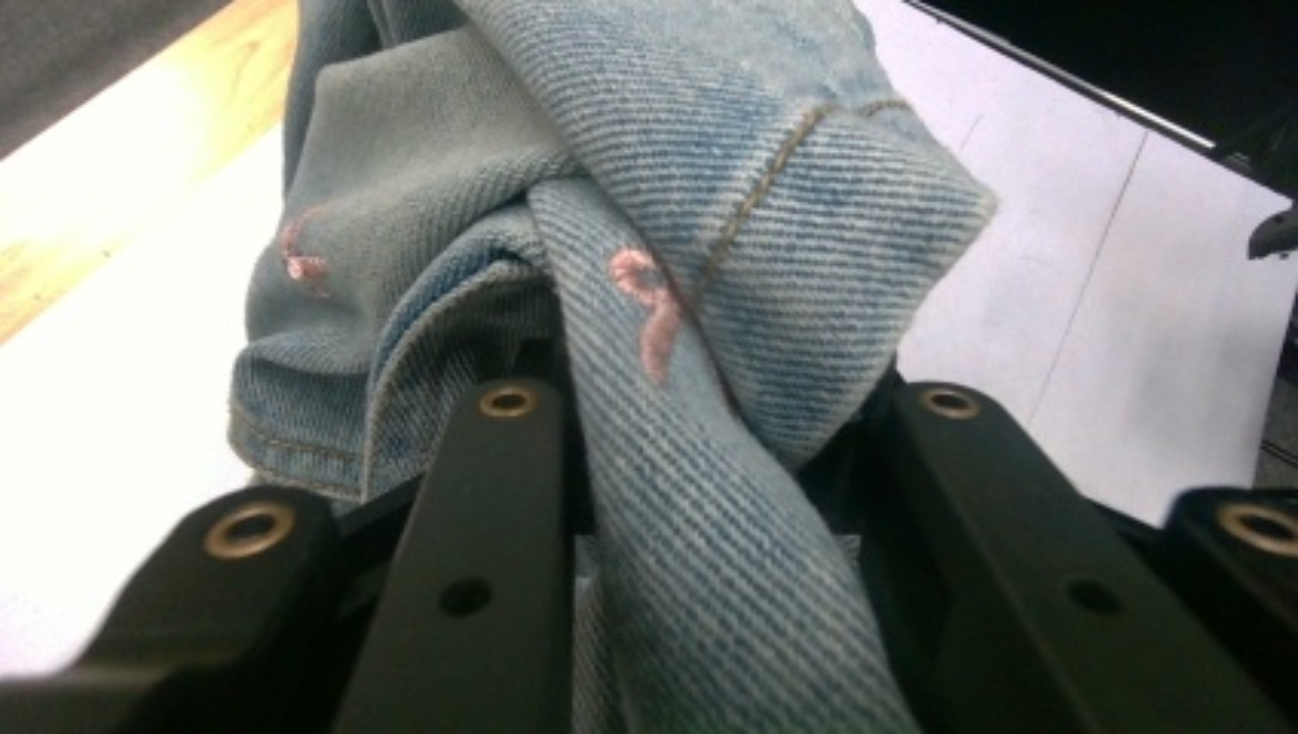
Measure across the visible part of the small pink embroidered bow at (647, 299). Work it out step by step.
Physical size ≈ 1.5 cm
Edge pixels: (630, 249), (669, 359)
Size in pixels = sqrt((669 - 630)^2 + (359 - 249)^2) = 117 px
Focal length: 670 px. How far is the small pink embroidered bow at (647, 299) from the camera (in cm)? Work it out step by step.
Distance = focal length * physical size / size in pixels = 670 * 1.5 / 117 = 8.6 cm
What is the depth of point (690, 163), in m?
0.078
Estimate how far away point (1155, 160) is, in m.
0.396
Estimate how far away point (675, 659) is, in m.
0.065
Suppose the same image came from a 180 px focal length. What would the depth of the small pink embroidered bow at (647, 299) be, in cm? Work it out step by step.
Distance = focal length * physical size / size in pixels = 180 * 1.5 / 117 = 2.3 cm
